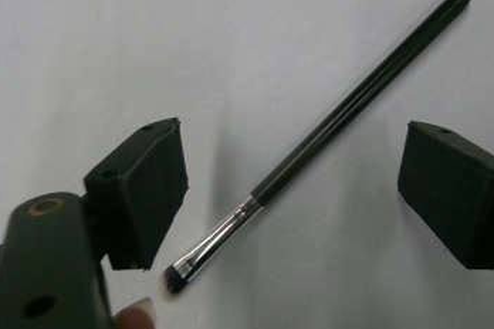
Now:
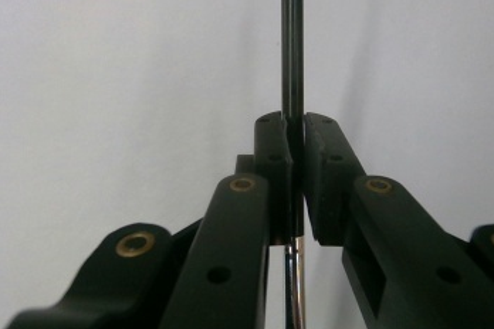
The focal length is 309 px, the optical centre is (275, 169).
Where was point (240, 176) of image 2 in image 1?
on the gripper
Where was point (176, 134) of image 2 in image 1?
out of view
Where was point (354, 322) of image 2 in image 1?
out of view
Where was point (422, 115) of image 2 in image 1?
out of view
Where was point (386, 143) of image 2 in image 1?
out of view
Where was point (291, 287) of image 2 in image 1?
moved
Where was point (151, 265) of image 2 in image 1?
on the gripper
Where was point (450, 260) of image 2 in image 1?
on the gripper
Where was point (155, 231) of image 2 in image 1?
on the gripper
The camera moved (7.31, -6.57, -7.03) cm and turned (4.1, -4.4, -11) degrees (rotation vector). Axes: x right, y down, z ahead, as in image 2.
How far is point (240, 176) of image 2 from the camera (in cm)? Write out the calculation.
Same point in image 1: it moves with the camera, so can't triangulate
Depth by eye: about 8.4 cm
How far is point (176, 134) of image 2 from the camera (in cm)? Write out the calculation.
Same point in image 1: out of view, so can't triangulate
Depth by eye: about 19.8 cm
